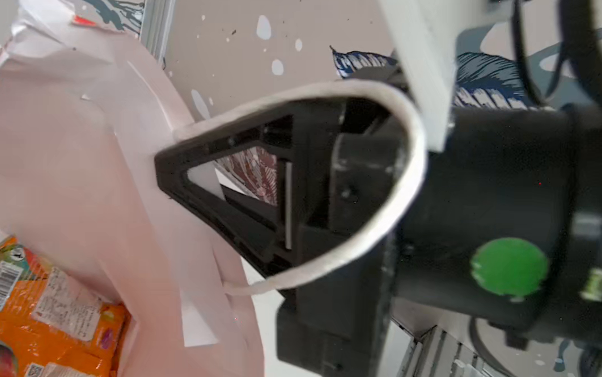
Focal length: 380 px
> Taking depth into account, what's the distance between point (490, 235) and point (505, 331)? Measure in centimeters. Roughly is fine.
About 3cm
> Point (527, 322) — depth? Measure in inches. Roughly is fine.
About 4in
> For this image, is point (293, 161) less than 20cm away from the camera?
Yes
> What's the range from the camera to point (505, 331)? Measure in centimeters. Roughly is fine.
About 11cm
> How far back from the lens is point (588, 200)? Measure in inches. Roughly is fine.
About 4in
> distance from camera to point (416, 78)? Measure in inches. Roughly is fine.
About 4in
